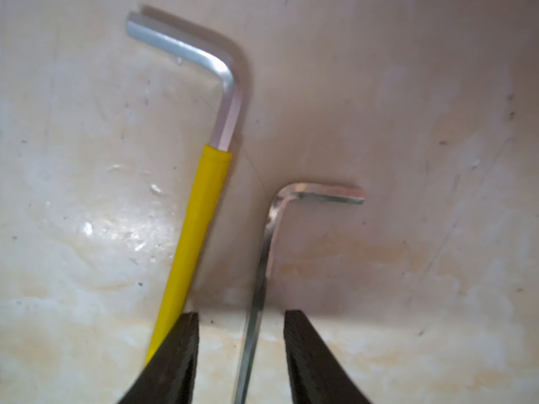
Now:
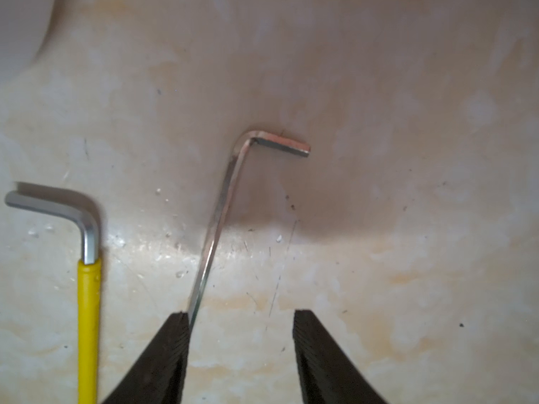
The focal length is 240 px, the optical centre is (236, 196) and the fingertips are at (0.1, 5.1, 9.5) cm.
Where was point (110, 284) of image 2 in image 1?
[228, 197]
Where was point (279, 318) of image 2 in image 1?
[433, 287]
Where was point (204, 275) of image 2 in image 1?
[356, 204]
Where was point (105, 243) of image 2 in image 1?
[242, 128]
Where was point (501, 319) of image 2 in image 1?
out of view
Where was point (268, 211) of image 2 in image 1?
[476, 117]
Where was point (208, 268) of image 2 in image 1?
[365, 192]
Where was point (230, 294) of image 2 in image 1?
[380, 240]
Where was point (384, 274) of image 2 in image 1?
out of view
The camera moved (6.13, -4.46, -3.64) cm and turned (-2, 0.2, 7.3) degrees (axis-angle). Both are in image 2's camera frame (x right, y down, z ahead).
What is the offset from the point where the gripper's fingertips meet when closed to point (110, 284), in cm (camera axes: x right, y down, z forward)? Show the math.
Match in image 1: (228, 197)
Lens distortion: small
With the camera's turn undone = (228, 197) rotated by (2, -0.2, -7.3) degrees = (227, 190)
Disparity in x = 227 - 110 = 117 px
Pixels from centre = 227 - 236 = -9 px
Depth = (focal length * move right - pixels from centre * move ahead) / disparity = (240 * 6.13 - (-9) * (-3.64)) / 117 = (1471.2 - 32.76) / 117 = 1438.44 / 117 = 12.3 cm
Right of the camera ≈ -6.5 cm
Down from the camera ≈ 4.2 cm
From the fingertips = (right, down, depth) - fingertips = (-6.5, 4.2, 12.3) - (0.1, 5.1, 9.5) = (-6.6, -0.9, 2.8) cm
Is that point where the fingertips would close? no
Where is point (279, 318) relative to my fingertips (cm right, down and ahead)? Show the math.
Match in image 1: (433, 287)
Lens distortion: small
With the camera's turn undone = (433, 287) rotated by (2, -0.2, -7.3) degrees = (439, 252)
Disparity in x = 439 - 279 = 160 px
Pixels from centre = 439 - 236 = 203 px
Depth = (focal length * move right - pixels from centre * move ahead) / disparity = (240 * 6.13 - 203 * (-3.64)) / 160 = (1471.2 - (-738.92)) / 160 = 2210.12 / 160 = 13.8 cm
Right of the camera ≈ 2.5 cm
Down from the camera ≈ 6.6 cm
From the fingertips = (right, down, depth) - fingertips = (2.5, 6.6, 13.8) - (0.1, 5.1, 9.5) = (2.4, 1.5, 4.3) cm
Is that point where the fingertips would close? no
